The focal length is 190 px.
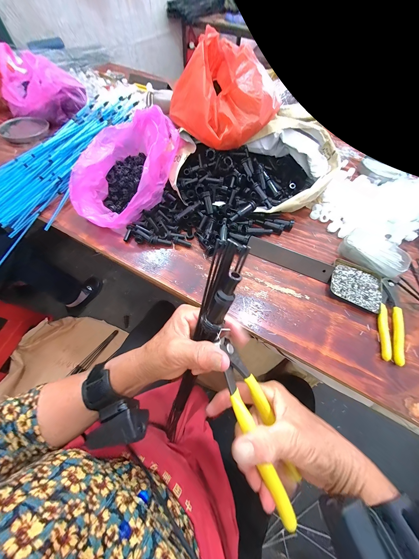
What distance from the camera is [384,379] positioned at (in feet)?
1.003

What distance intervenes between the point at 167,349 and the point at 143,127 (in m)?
0.523

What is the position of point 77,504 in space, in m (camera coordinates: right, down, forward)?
(-0.119, 0.203, 0.173)

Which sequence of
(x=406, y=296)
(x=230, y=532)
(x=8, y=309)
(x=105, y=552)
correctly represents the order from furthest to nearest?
(x=8, y=309) → (x=406, y=296) → (x=230, y=532) → (x=105, y=552)

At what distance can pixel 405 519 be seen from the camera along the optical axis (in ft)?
0.487

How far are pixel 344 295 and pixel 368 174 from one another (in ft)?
1.423

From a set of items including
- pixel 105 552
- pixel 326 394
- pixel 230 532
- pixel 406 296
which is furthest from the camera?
pixel 326 394

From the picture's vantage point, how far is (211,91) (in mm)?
353

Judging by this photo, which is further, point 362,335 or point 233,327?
point 362,335

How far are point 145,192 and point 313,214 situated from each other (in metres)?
0.395

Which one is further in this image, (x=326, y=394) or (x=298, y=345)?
(x=326, y=394)

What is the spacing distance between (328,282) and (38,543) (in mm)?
474

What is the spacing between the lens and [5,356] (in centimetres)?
83.9

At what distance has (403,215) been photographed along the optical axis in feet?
1.525

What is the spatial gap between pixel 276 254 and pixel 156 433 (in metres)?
0.436

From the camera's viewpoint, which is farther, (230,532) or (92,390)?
(230,532)

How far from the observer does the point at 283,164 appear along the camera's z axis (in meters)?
0.492

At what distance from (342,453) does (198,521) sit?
0.855 ft

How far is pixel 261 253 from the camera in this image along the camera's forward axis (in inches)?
16.50

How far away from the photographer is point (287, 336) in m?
0.335

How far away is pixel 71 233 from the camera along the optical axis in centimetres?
43.1

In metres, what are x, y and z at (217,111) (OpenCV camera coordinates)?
(0.015, -0.316, 0.362)

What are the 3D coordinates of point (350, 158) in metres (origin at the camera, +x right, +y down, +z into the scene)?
(0.448, -0.386, 0.610)
